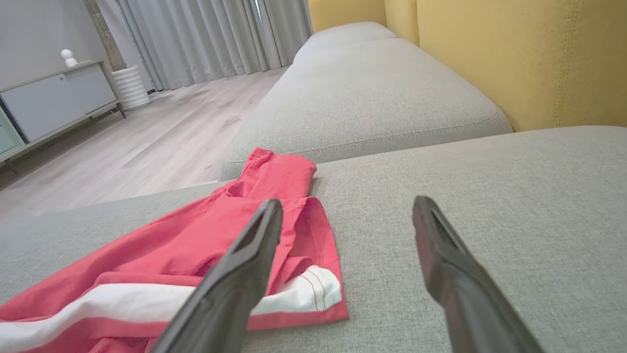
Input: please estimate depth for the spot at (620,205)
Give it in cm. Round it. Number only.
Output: 23
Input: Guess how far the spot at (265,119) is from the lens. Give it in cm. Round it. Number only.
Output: 71
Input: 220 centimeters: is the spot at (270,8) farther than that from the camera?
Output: yes
